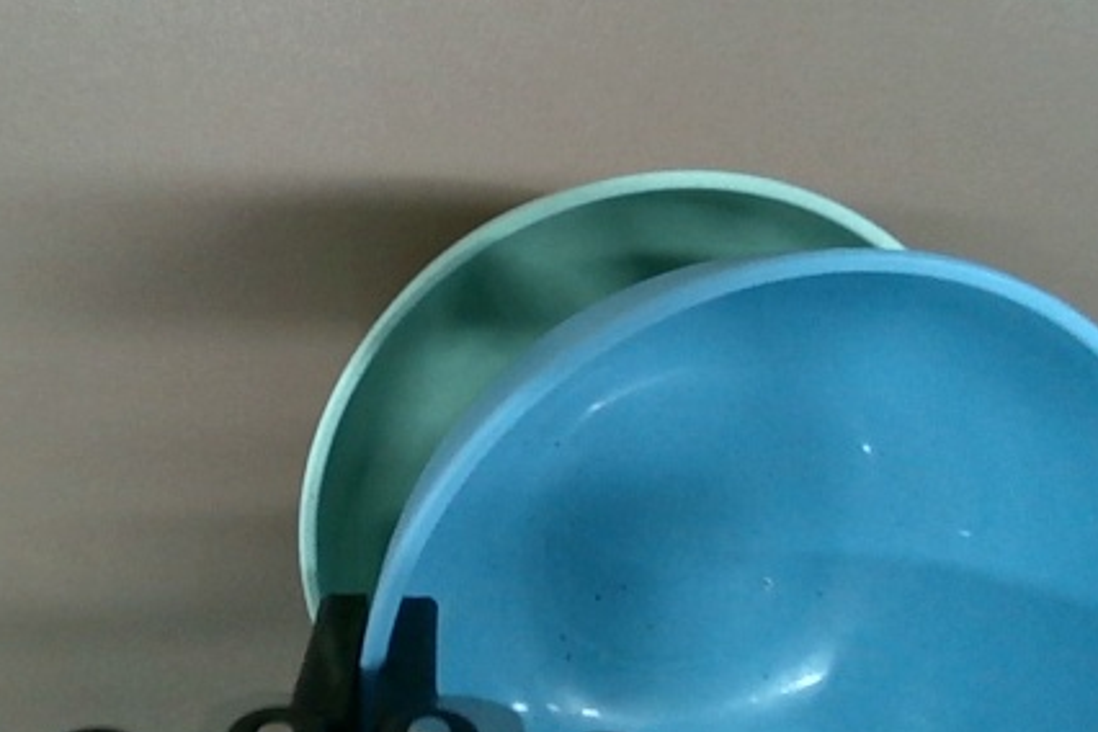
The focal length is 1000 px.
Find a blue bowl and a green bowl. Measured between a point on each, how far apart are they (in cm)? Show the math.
Blue bowl: at (838, 527), depth ≈ 18.3 cm
Green bowl: at (565, 251), depth ≈ 19.2 cm
Offset in the image plane ≈ 7.1 cm
Depth offset = 19.2 - 18.3 = 0.9 cm
Total distance = √(offset in the image plane² + depth offset²) = √(7.1² + 0.9²) = 7.2 cm
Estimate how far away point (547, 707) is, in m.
0.183
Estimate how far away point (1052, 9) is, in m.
0.225
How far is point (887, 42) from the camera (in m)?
0.223
